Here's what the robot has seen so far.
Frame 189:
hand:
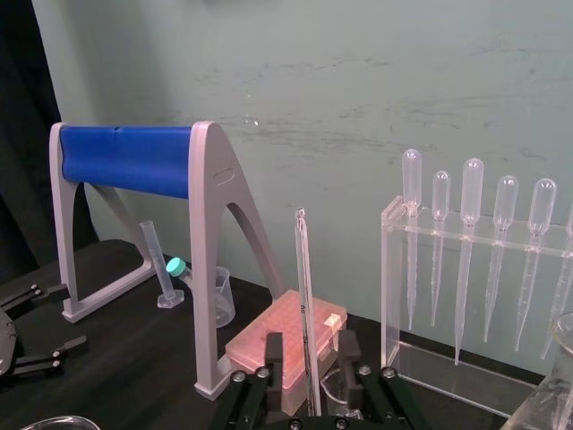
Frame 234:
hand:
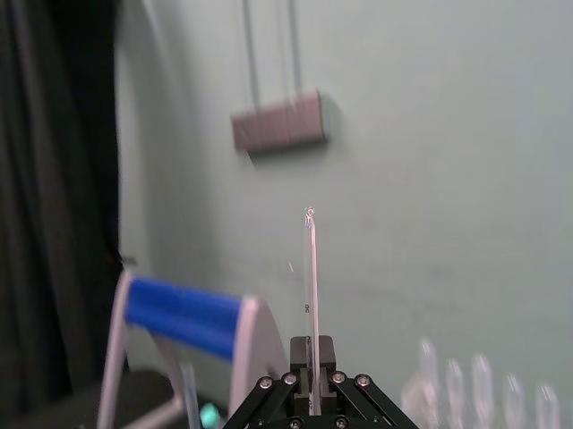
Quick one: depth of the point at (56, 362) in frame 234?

Roughly 91.1 cm.

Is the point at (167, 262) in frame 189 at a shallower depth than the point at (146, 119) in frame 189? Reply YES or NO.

YES.

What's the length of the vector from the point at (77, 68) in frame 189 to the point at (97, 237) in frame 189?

Roughly 59.5 cm.

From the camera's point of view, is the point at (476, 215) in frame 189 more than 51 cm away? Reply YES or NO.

NO.

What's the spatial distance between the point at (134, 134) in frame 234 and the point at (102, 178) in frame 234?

Roughly 22.3 cm.

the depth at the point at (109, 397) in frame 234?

Roughly 53.3 cm.

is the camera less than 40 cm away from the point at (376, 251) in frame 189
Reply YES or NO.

NO.

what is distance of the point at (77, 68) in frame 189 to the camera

Roughly 107.8 cm.

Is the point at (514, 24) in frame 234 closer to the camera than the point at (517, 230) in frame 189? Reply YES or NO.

NO.

